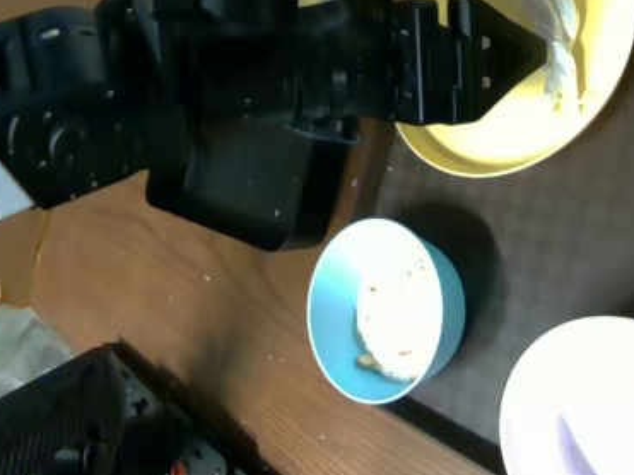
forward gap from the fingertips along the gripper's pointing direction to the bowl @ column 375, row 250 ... 10.9 inches
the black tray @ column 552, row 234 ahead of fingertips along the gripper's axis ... 9.0 inches
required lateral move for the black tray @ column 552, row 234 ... right
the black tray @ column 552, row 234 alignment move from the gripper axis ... right by 4.1 inches and down by 3.7 inches
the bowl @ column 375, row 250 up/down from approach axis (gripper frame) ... down by 5.4 inches
